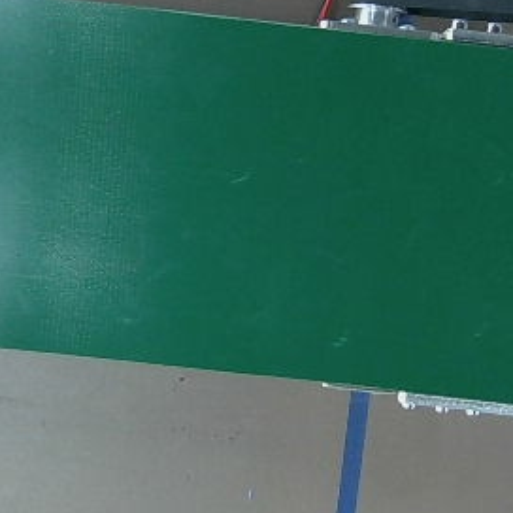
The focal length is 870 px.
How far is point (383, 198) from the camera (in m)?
0.37
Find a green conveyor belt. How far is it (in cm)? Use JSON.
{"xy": [138, 185], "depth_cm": 36.8}
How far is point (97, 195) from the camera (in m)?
0.37
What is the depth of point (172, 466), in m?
0.46
